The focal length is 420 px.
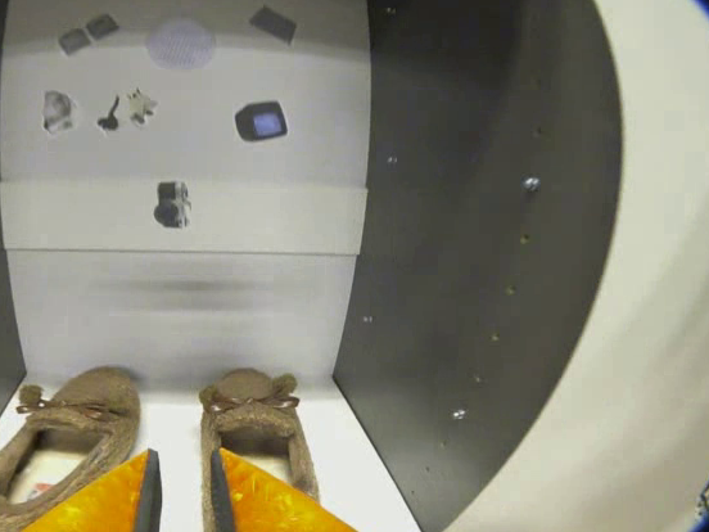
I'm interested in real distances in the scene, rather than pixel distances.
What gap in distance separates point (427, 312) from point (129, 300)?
0.260 metres

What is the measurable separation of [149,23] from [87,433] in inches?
15.31

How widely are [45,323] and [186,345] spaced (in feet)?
0.472

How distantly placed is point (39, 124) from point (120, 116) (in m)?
0.074

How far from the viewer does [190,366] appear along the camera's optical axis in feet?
1.269

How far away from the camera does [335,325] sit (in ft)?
1.425

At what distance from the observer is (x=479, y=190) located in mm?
249

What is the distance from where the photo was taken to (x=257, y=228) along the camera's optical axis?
0.370m

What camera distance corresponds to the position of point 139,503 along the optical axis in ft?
0.302

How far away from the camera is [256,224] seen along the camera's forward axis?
0.369m

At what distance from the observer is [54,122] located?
273mm

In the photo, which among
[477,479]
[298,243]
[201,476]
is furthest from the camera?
[298,243]

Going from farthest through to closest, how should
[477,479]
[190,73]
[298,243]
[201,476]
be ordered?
[298,243]
[190,73]
[201,476]
[477,479]

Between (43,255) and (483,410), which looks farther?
(43,255)

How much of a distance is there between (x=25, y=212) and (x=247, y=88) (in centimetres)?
23.8

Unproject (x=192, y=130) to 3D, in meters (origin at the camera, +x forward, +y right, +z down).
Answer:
(0.327, -0.131, -0.137)

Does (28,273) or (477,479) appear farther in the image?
(28,273)

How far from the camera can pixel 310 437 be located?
348 millimetres

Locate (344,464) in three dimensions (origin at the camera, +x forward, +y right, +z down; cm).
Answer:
(32.0, 0.6, 18.6)

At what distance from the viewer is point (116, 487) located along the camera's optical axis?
9.7cm

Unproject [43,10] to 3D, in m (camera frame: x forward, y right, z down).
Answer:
(0.236, -0.242, -0.280)

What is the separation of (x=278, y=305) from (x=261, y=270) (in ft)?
0.146
